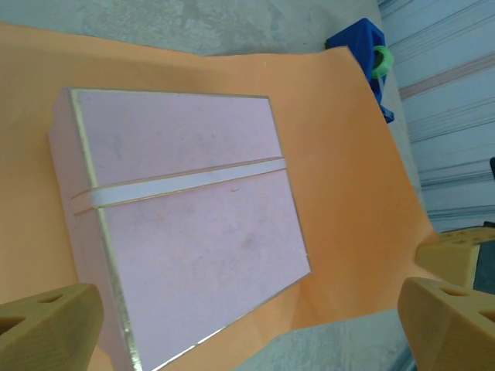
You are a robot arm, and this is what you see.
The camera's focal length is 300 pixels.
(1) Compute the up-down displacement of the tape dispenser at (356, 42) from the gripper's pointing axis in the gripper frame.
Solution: 6.5 centimeters up
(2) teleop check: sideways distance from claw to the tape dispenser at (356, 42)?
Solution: 15.5 centimeters to the right
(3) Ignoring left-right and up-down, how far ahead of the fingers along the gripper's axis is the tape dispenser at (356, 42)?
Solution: 40.0 centimeters
